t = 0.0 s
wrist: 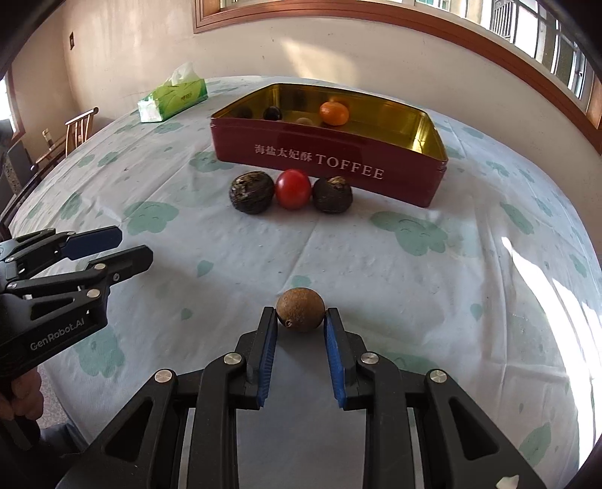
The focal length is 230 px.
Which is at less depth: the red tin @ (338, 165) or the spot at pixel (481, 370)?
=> spot at pixel (481, 370)
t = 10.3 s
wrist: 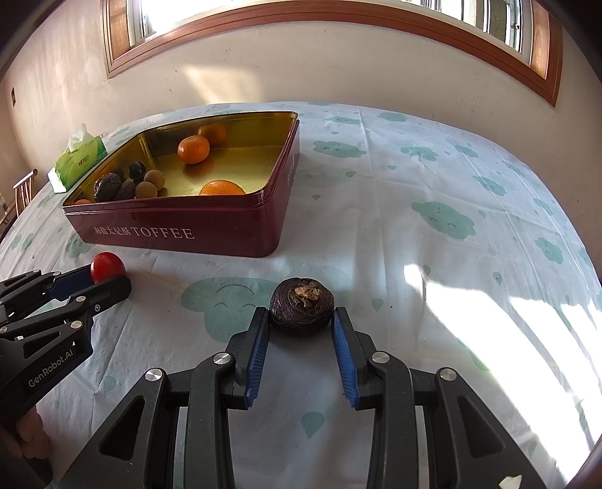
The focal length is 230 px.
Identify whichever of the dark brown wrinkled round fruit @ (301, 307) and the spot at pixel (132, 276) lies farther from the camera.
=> spot at pixel (132, 276)
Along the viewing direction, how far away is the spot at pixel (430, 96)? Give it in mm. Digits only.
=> 420
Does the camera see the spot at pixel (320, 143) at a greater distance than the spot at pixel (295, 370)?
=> yes
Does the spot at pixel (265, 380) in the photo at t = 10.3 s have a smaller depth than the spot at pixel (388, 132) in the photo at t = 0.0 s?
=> yes
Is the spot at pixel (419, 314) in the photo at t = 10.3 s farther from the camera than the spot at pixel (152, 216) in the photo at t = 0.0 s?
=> no
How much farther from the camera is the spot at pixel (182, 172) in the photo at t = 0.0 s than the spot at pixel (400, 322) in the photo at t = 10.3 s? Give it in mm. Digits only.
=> 95
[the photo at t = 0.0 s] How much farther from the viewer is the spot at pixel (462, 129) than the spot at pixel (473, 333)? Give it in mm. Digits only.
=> 247
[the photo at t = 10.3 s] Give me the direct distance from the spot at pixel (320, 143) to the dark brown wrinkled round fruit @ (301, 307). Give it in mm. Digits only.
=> 241
